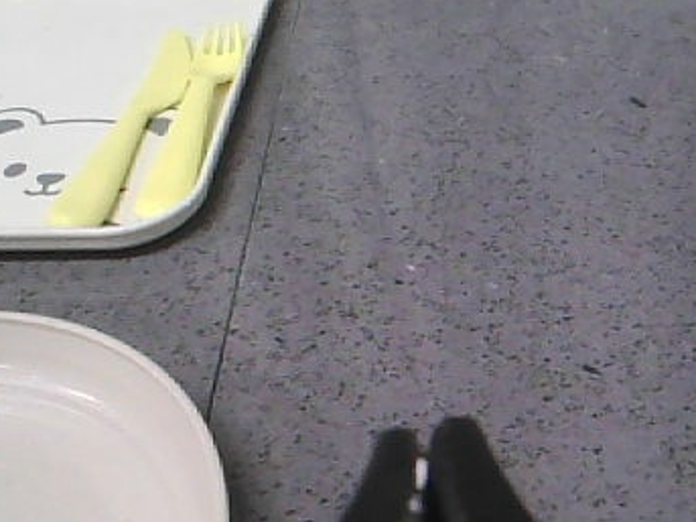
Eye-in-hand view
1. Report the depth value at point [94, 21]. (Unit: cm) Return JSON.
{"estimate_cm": 55.5}
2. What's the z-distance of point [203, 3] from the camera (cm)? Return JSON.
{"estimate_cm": 56.3}
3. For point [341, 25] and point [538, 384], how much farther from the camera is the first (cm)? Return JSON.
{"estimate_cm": 21.7}
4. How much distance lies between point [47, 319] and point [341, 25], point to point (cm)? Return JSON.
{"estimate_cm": 27.4}
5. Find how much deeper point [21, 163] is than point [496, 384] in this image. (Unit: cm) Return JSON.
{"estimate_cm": 12.2}
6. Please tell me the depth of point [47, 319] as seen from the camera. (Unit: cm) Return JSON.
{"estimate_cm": 32.5}
